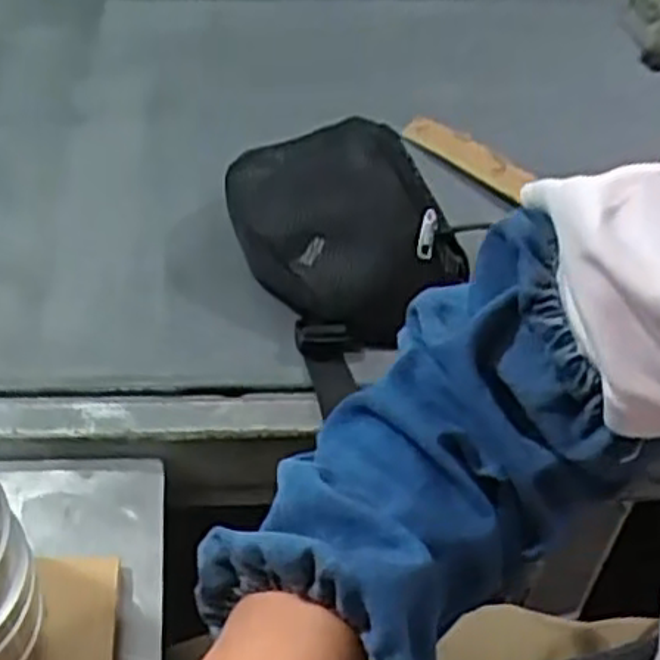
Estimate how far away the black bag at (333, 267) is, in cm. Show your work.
Opposite edges: (240, 155), (356, 389)
Actual size ≈ 18.7 cm
Apparent size = √((356 - 240)² + (389 - 155)²) = 261 px
Focal length ≈ 900 px
Depth = focal length × actual size / apparent size = 900 × 18.7 / 261 = 64.5 cm
